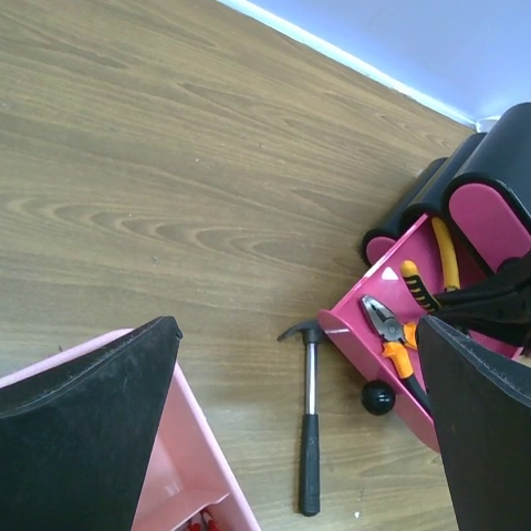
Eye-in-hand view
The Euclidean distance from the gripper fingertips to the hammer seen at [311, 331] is 10 in.
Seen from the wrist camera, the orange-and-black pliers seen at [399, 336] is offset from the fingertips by 3 in to the right.
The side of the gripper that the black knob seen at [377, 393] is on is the right.
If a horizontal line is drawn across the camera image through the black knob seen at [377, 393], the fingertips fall above it.
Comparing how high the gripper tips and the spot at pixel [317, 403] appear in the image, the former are higher.
